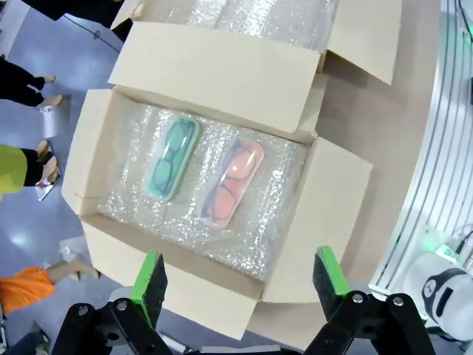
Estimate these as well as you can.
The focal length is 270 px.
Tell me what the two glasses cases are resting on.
They are resting on clear bubble wrap inside an open cardboard box.
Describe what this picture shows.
A gripper with green-lined fingers is above an open cardboard box holding a green and a pink glasses case on bubble wrap, with people standing nearby.
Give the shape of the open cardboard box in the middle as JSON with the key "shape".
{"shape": "rectangular"}
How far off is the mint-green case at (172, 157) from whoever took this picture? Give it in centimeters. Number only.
49.0
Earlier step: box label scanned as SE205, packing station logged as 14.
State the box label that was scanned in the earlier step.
The box label was scanned as SE205.
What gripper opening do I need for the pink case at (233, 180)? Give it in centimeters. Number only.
4.9
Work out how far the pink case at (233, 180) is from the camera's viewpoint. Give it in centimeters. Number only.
47.5
